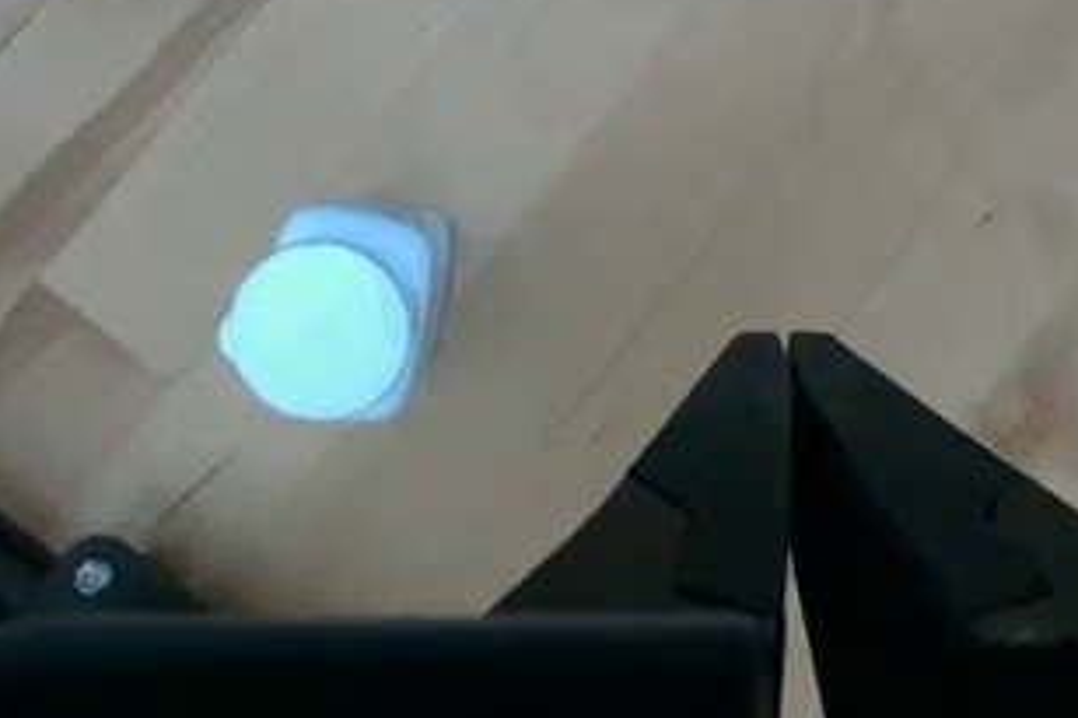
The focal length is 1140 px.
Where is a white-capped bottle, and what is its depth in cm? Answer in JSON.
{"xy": [330, 323], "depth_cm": 24.8}
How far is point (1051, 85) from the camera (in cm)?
34.5
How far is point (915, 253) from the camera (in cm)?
34.4
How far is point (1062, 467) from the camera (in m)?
0.351
